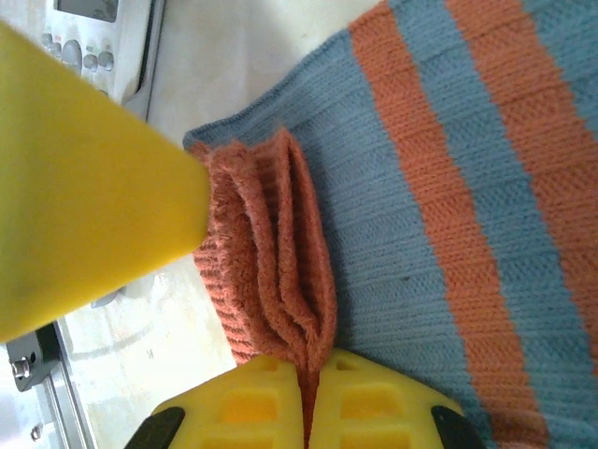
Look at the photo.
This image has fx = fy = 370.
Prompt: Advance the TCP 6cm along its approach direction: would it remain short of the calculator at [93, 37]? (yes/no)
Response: yes

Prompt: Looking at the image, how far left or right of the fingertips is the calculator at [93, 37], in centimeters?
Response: left by 8cm

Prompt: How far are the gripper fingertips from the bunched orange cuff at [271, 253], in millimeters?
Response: 32mm

